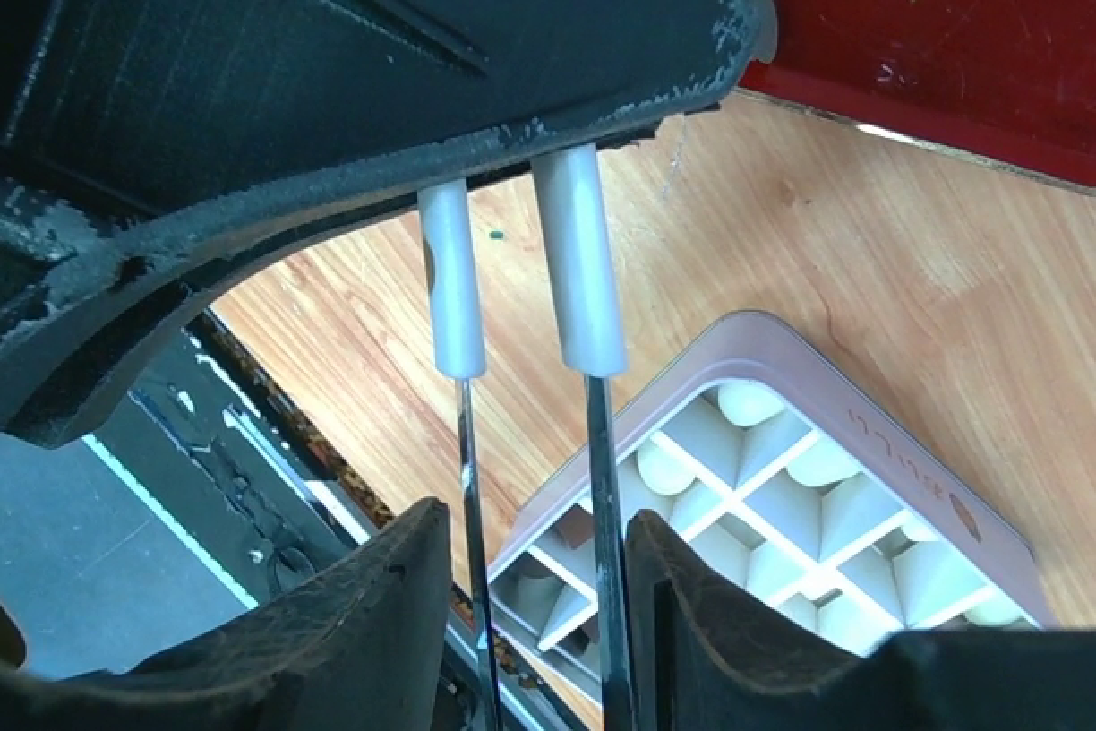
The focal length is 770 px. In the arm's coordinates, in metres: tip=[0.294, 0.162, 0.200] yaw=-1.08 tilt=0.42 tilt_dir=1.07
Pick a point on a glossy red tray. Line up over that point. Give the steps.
Glossy red tray: at (1087, 90)
Spot straight below the gripper: (667, 241)
Offset right in the image ≈ 0.131 m
Offset up in the image ≈ 0.059 m
Image right, in the arm's axes = (cos(yaw), sin(yaw)) = (cos(-1.08), sin(-1.08)) = (0.471, -0.882)
Image up, in the arm's axes = (-sin(yaw), cos(yaw)) = (0.882, 0.471)
Move = offset right × image right + offset up × image up = 0.131 × (0.471, -0.882) + 0.059 × (0.882, 0.471) = (0.114, -0.088) m
New position = tip + move = (0.294, 0.162) + (0.114, -0.088) = (0.408, 0.074) m
Length of the move = √(0.114² + (-0.088)²) = 0.144 m
Lined up before the move (within 0.02 m)? 0.144 ≥ 0.02, so no
